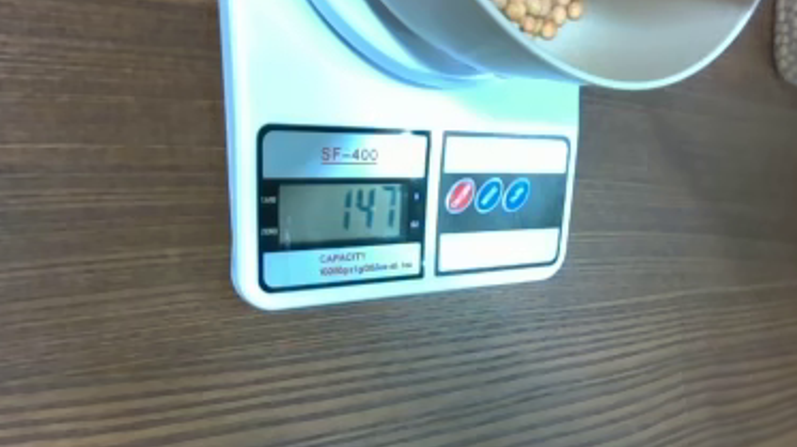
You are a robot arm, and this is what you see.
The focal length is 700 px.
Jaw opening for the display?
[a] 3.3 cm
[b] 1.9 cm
b
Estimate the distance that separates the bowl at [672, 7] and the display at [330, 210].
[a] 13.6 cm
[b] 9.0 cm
a
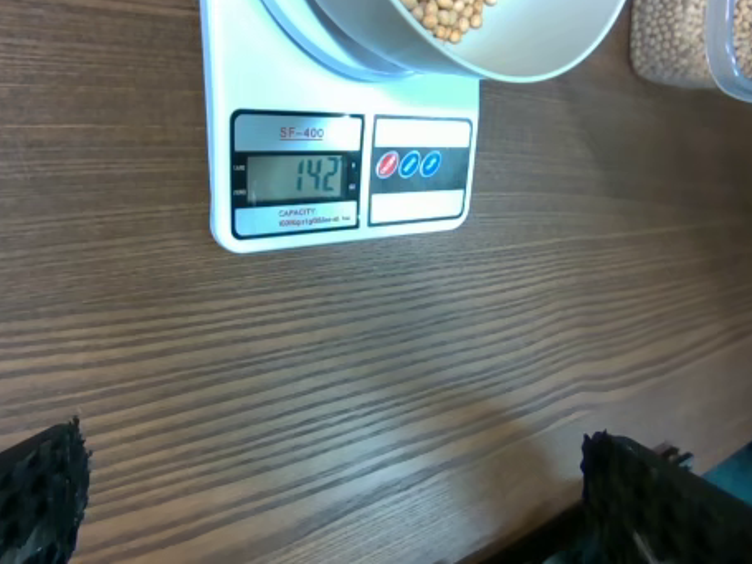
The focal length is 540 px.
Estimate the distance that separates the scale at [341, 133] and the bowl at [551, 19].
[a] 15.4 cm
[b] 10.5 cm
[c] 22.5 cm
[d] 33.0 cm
b
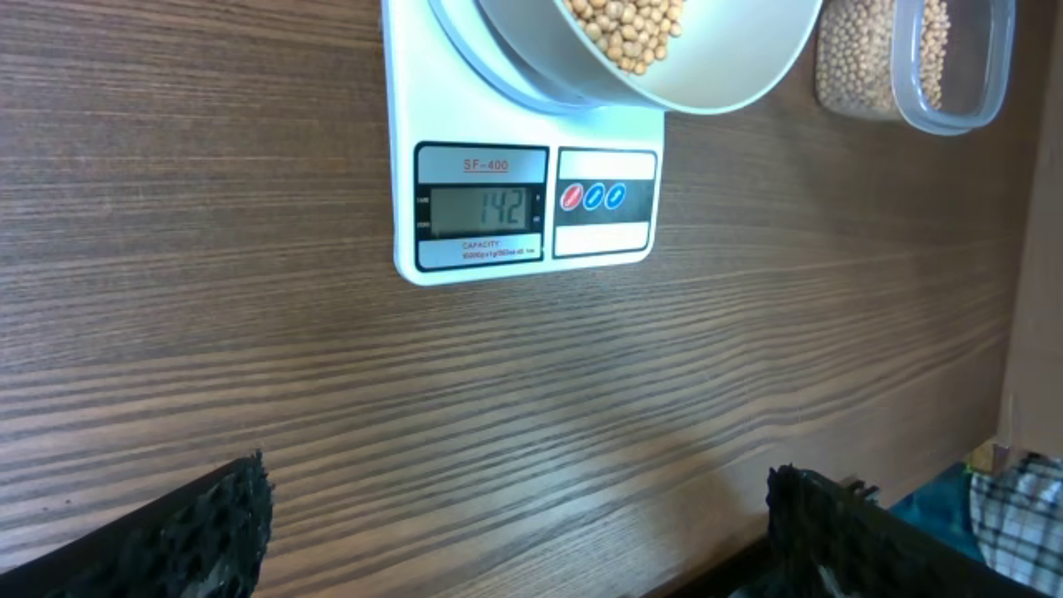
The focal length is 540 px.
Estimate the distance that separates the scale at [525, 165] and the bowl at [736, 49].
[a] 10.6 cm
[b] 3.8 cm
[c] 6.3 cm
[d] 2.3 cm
a
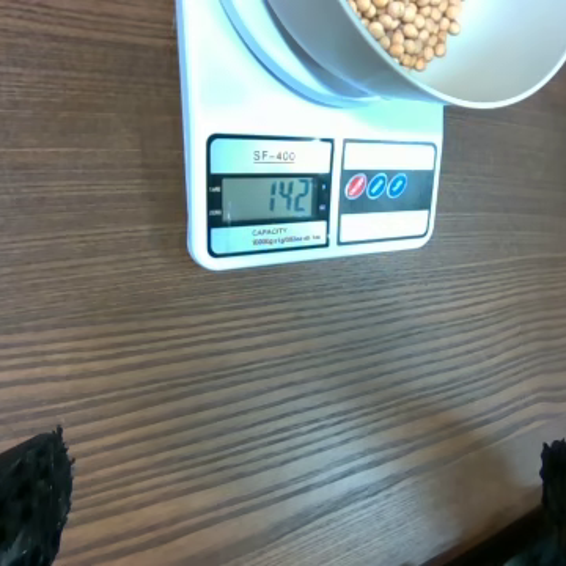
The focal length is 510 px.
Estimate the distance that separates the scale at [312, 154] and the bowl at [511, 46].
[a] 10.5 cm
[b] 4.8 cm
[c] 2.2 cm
a
